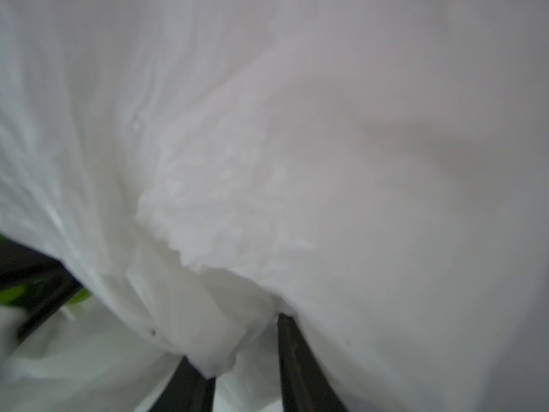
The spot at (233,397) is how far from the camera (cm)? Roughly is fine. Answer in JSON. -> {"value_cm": 11}
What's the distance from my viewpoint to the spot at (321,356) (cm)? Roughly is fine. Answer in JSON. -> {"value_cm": 10}
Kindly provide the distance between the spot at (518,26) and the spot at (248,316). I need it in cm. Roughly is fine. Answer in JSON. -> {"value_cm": 13}
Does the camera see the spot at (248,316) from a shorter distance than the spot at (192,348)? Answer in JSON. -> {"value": false}
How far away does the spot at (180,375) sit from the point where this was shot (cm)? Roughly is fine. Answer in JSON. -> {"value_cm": 6}
